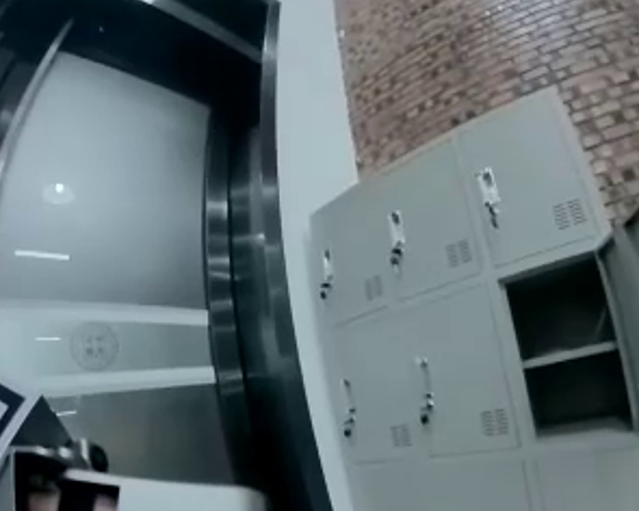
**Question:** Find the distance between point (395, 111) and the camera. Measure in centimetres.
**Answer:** 167.4 centimeters

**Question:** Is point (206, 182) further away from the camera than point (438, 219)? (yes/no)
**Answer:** Yes

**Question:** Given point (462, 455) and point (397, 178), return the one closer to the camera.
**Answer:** Point (462, 455)

